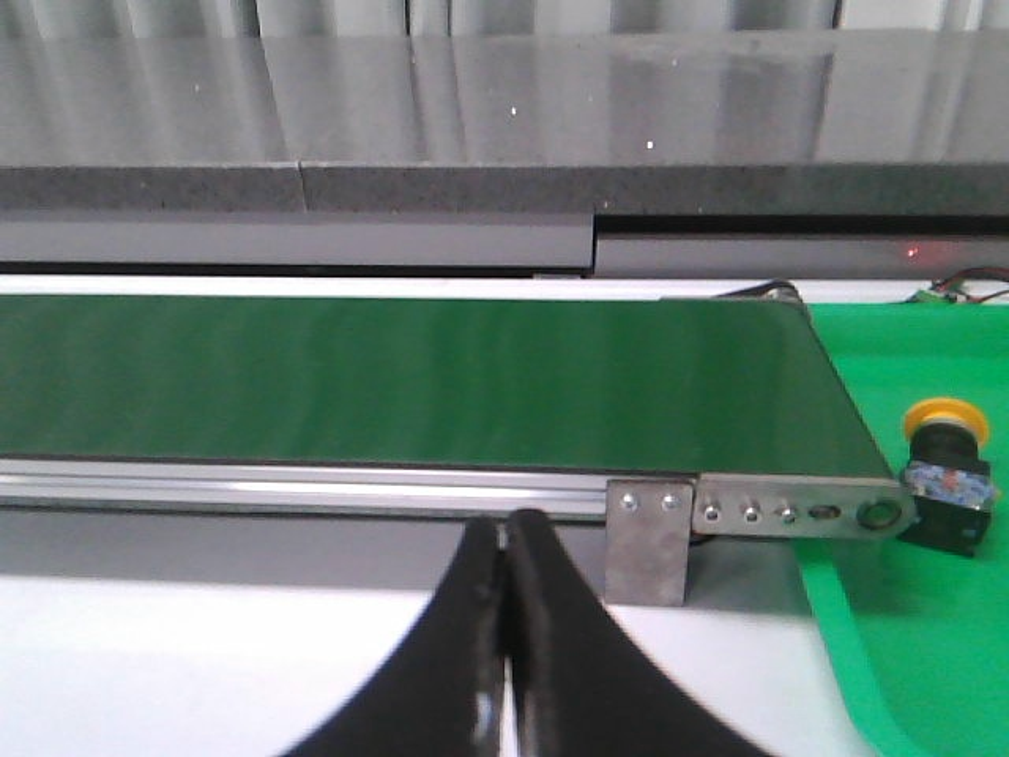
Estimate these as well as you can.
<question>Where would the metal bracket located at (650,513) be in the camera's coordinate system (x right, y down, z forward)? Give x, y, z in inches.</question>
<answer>(2.4, 2.4, 12.1)</answer>
